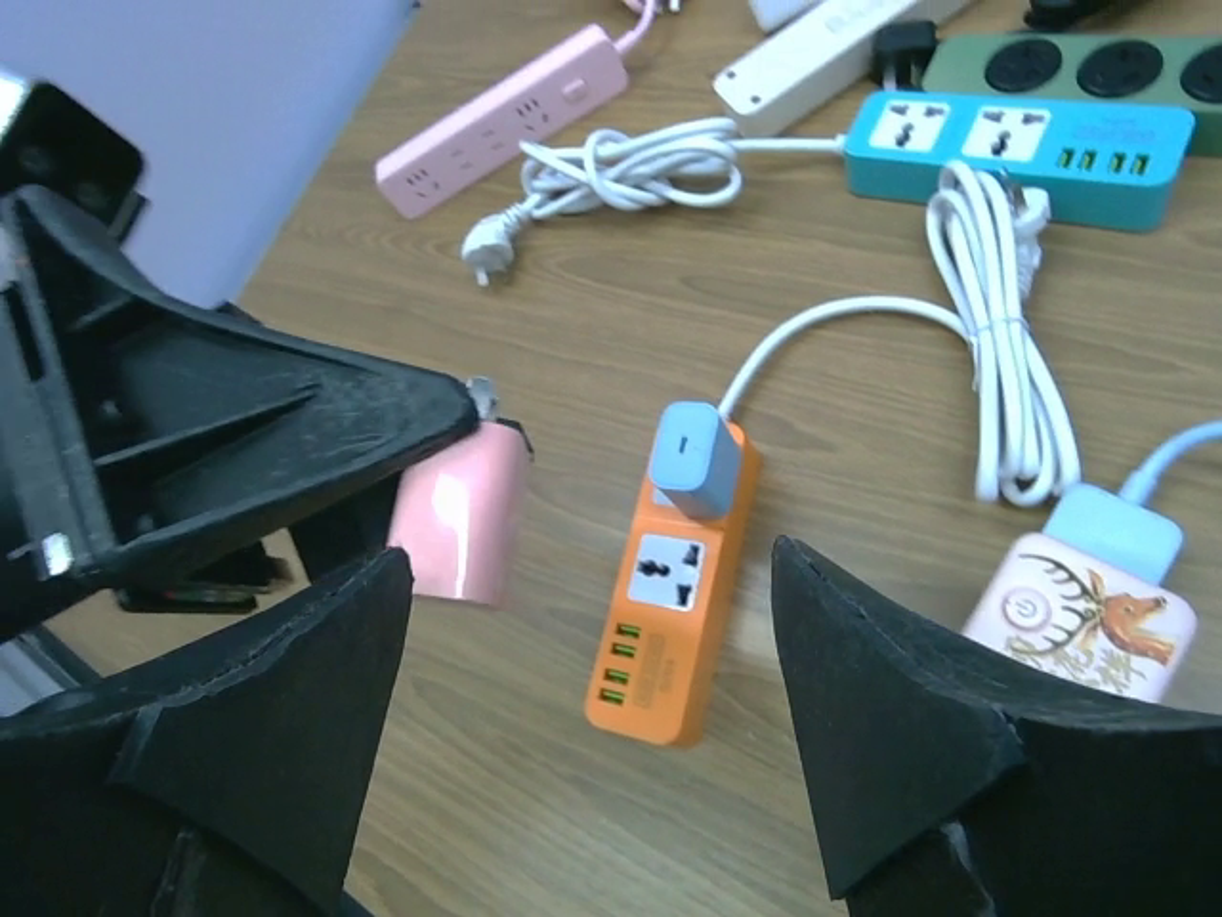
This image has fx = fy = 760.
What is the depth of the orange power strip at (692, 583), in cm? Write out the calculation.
True span ≈ 5.5 cm
Edge pixels: (621, 567), (731, 592)
Apparent span = √((731 - 621)² + (592 - 567)²) = 113 px
Distance from the camera = focal length × true span / apparent span = 760 × 5.5 / 113 = 37.0 cm
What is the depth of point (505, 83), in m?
0.542
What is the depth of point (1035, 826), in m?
0.058
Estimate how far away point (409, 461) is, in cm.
17.2
